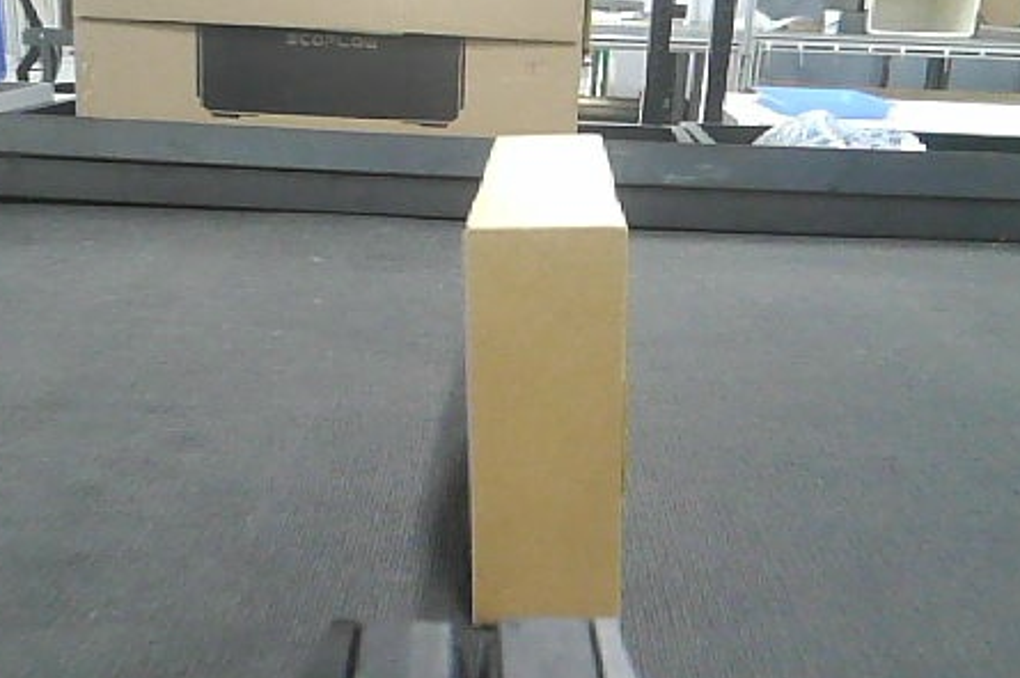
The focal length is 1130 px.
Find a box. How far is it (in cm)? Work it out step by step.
Pixel: (548, 385)
Endpoints: (466, 379), (626, 379)
Size in pixels = 626 - 466 = 160 px
Physical size ≈ 5.4 cm
Depth = focal length · physical size / size in pixels = 1130 · 5.4 / 160 = 38.1 cm
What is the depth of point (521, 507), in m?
0.395
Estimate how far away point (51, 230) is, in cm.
98.2
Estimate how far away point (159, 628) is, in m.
0.411
